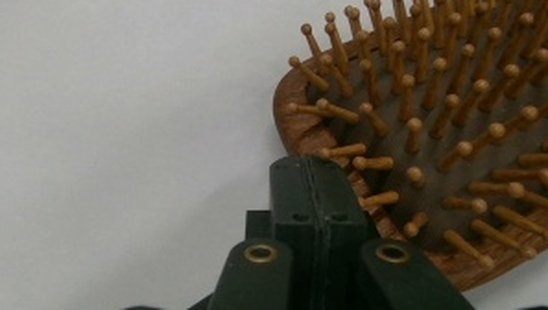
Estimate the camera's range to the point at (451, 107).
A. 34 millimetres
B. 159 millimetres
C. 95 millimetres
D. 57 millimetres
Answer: C
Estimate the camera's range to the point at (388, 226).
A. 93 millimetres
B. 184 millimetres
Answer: A
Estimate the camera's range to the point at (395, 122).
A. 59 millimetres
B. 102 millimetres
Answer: B
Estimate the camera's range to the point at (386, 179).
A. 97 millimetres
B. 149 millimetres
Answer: A
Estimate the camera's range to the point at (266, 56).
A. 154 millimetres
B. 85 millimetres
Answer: A
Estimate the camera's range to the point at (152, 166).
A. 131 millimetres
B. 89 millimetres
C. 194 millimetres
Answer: A
